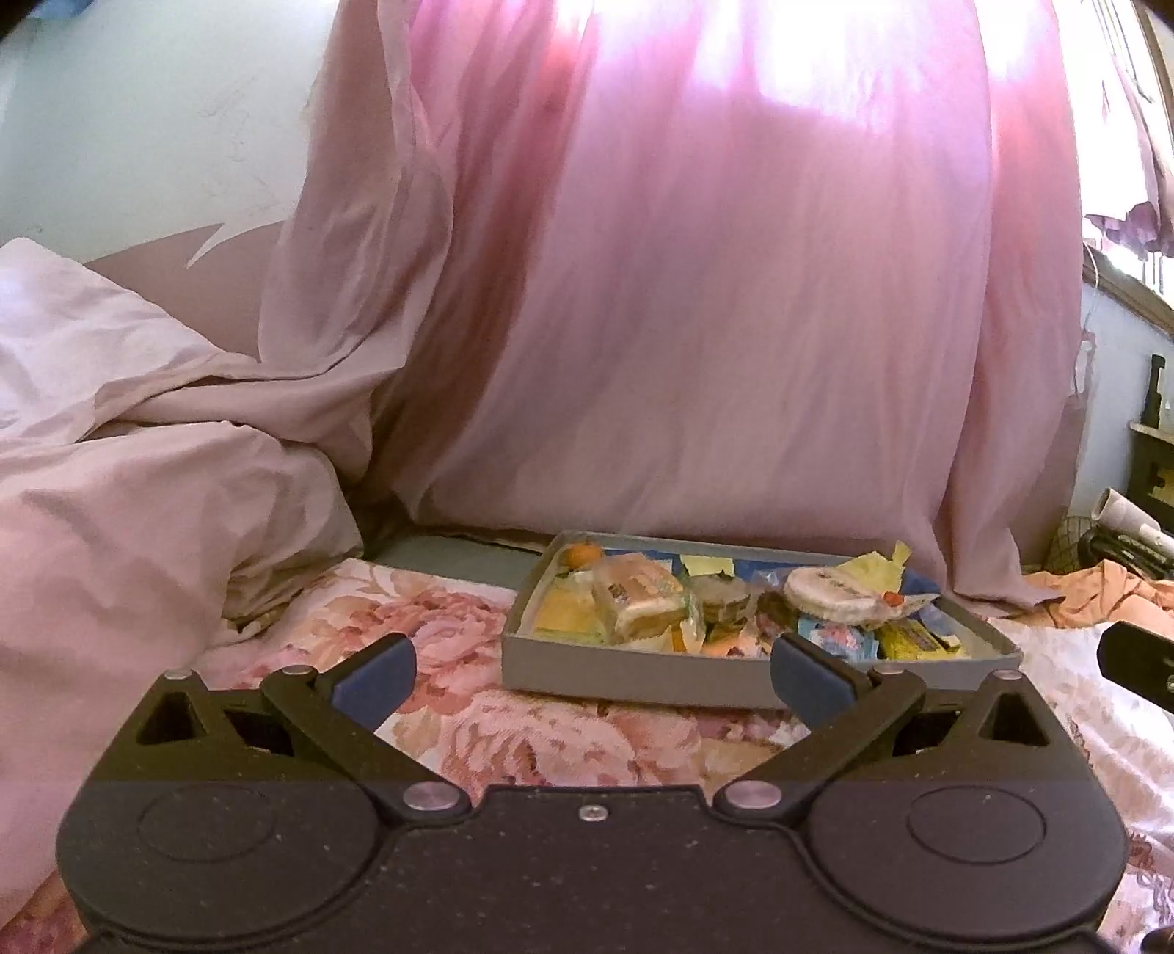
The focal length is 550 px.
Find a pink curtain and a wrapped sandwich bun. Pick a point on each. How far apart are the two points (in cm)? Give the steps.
Pink curtain: pixel (698, 294), depth ≈ 55.2 cm
Wrapped sandwich bun: pixel (643, 602), depth ≈ 32.0 cm
Gap across the image ≈ 29.6 cm
Depth gap = 55.2 - 32.0 = 23.2 cm
Straight-line distance = √(gap across the image² + depth gap²) = √(29.6² + 23.2²) = 37.6 cm
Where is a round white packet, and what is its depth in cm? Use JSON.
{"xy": [830, 593], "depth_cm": 37.4}
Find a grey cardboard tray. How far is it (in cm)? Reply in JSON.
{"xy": [632, 679], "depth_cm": 29.5}
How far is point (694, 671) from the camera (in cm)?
29.0
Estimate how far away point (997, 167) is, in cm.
48.0
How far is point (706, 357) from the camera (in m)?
0.560
